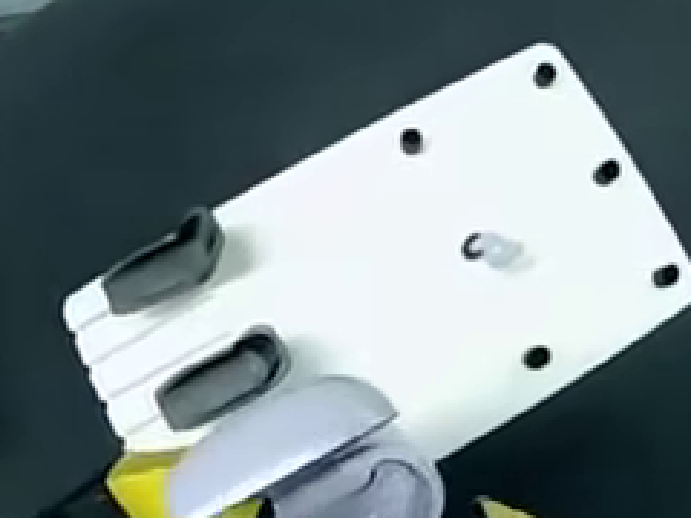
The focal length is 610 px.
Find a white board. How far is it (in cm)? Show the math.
Location: (344, 260)
Endpoints: (305, 163), (457, 447)
Span in pixels = sqrt((457 - 305)**2 + (447 - 163)**2) = 322 px
Actual span ~ 15.7 cm
Distance = focal length * actual span / span in pixels = 610 * 15.7 / 322 = 29.7 cm
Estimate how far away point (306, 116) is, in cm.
30.9
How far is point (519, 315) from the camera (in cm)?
28.4
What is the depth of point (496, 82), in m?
0.30
